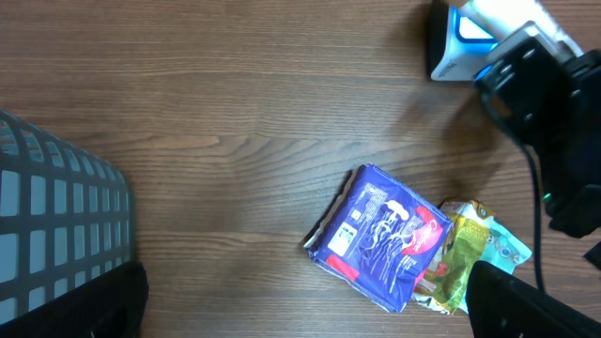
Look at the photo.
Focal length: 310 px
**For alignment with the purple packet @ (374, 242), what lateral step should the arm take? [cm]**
Just about 8.0 centimeters right.

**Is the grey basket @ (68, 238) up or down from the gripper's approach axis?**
Shift down.

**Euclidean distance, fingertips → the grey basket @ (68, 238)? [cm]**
22.1 centimeters in a straight line.

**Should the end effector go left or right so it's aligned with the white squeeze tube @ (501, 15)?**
Right, judging by the image.

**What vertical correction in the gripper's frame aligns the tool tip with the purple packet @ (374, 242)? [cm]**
It's 15.0 centimeters down.

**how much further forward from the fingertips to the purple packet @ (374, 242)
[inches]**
7.8 inches forward.

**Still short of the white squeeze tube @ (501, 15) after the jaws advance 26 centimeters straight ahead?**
Nope

